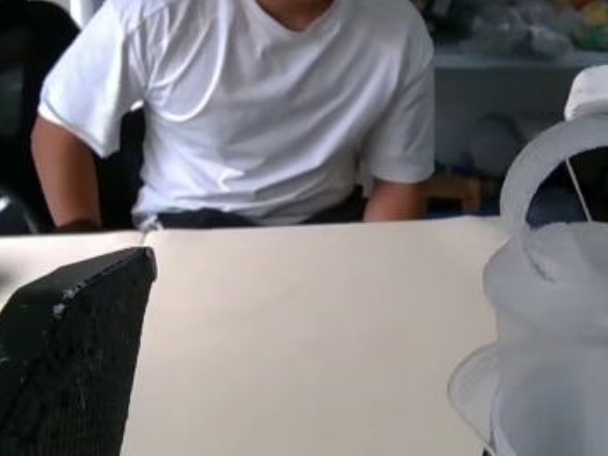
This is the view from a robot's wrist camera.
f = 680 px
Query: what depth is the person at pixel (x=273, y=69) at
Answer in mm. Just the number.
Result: 938
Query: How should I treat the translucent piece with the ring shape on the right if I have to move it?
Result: Hold it gently and don't bend the ring.
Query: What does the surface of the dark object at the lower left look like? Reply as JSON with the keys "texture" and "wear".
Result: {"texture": "fine grid-like ridges on its side", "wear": "pale scuffs near the top edge"}
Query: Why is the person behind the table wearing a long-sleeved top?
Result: They aren't; the sleeves are short.
